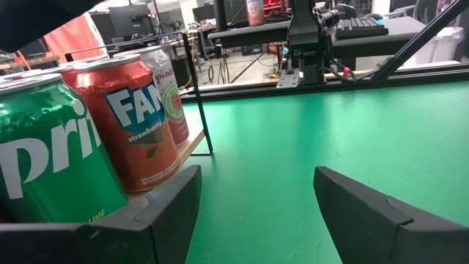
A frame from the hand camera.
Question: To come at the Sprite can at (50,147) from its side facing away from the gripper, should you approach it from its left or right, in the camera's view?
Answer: Left

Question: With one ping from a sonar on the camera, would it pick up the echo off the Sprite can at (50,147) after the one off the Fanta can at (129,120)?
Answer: No

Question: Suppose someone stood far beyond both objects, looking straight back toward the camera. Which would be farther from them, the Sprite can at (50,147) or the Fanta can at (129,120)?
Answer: The Sprite can

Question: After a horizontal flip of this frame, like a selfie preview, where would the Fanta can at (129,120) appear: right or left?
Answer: Right

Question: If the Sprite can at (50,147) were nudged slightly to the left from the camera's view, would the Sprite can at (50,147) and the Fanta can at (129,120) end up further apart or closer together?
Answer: Further apart

